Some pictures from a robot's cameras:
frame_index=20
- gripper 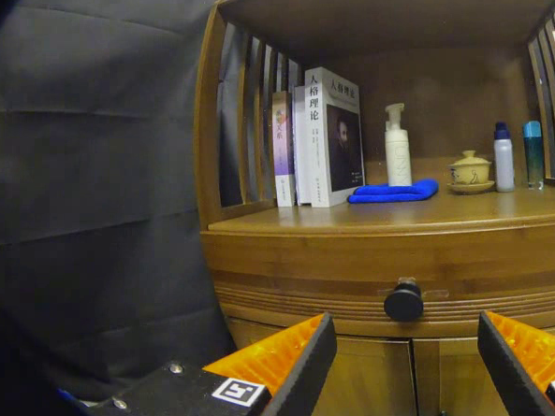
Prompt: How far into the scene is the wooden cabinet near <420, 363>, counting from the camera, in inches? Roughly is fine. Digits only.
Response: 10

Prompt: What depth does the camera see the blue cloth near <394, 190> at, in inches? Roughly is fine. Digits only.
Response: 18

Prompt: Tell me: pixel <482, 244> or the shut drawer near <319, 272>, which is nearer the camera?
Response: pixel <482, 244>

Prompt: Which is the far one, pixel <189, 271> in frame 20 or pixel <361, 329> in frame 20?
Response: pixel <189, 271> in frame 20

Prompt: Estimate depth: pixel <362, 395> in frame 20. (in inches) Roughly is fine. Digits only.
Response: 12

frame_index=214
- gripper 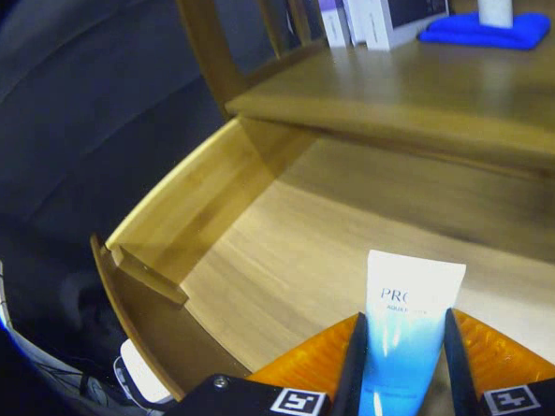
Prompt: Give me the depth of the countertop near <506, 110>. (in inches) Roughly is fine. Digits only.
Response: 6

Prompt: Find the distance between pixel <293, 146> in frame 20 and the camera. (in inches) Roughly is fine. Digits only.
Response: 21

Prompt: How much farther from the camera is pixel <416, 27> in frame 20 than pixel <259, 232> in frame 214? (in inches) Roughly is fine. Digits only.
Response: 3

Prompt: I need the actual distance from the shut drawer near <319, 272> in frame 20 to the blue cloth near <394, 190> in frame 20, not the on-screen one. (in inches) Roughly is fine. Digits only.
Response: 10

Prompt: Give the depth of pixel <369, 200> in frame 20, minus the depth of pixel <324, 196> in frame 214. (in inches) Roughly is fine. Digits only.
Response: 5

